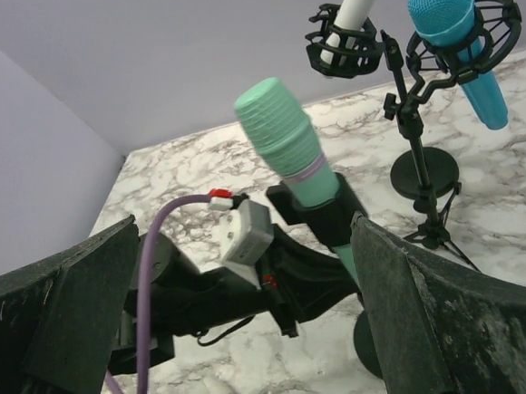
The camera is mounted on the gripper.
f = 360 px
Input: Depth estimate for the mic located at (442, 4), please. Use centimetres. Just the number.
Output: 29.1
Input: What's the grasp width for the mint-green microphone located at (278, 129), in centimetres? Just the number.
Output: 4.0
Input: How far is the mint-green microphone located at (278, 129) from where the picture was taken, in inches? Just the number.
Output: 9.2
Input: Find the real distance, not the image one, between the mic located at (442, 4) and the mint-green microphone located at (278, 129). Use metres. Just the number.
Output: 0.186
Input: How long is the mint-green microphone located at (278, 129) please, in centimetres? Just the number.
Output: 10.1
